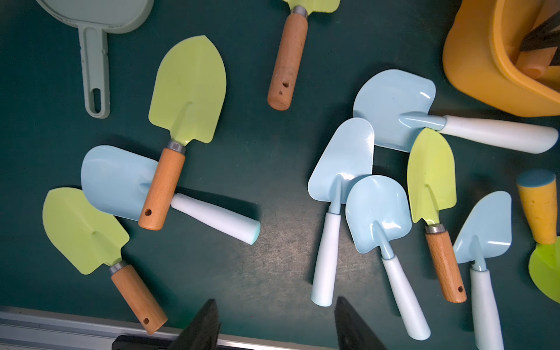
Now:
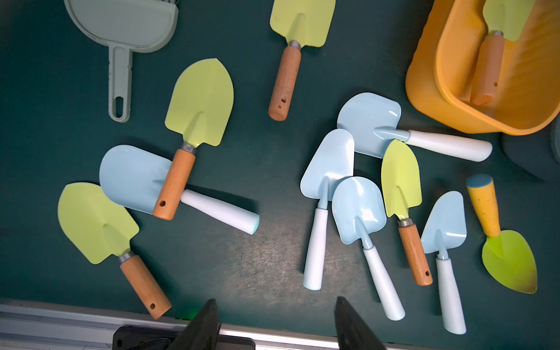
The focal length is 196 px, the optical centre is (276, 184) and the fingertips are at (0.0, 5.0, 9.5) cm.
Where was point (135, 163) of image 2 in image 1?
[119, 166]
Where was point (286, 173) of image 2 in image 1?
[291, 172]
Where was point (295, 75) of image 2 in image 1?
[301, 51]
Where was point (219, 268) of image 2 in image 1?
[218, 277]
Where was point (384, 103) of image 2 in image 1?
[414, 82]
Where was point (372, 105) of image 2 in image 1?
[398, 85]
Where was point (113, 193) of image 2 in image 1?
[97, 200]
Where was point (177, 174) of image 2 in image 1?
[163, 178]
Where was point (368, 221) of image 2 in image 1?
[389, 227]
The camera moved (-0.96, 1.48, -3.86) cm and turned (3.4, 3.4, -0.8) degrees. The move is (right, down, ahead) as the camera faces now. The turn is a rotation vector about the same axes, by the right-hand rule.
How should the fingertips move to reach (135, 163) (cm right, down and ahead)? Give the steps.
Same point in image 1: (119, 166)
Lens distortion: small
With the camera's turn undone = (119, 166) rotated by (-3.4, -3.4, 0.8) degrees = (100, 175)
Parallax in x = 100 - 135 = -35 px
Pixels from centre = 100 - 276 = -176 px
Depth = (focal length * move right - pixels from centre * move ahead) / parallax = (196 * (-0.96) - (-176) * (-3.86)) / (-35) = (-188.16 - 679.36) / (-35) = -867.52 / (-35) = 24.8 cm
Right of the camera: about -17.9 cm
Down from the camera: about -2.5 cm
Offset = (right, down, depth) - fingertips = (-17.9, -2.5, 24.8) - (0.0, 5.0, 9.5) = (-17.9, -7.5, 15.3) cm
Would the fingertips close on that exact spot? no
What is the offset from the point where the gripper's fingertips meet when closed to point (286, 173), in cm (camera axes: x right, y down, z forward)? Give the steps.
Same point in image 1: (291, 172)
Lens distortion: small
With the camera's turn undone = (291, 172) rotated by (-3.4, -3.4, 0.8) degrees = (279, 184)
Parallax in y = 184 - 173 = 11 px
Pixels from centre = 184 - 184 = 0 px
Depth = (focal length * move down - pixels from centre * move ahead) / parallax = (196 * 1.48 - 0 * (-3.86)) / 11 = (290.08 - 0) / 11 = 290.08 / 11 = 26.4 cm
Right of the camera = (x - centre x) * depth / focal length = (286 - 276) * 26.4 / 196 = 1.3 cm
Down from the camera = (y - centre y) * depth / focal length = (173 - 184) * 26.4 / 196 = -1.5 cm
Offset = (right, down, depth) - fingertips = (1.3, -1.5, 26.4) - (0.0, 5.0, 9.5) = (1.3, -6.5, 16.9) cm
Would the fingertips close on that exact spot? no
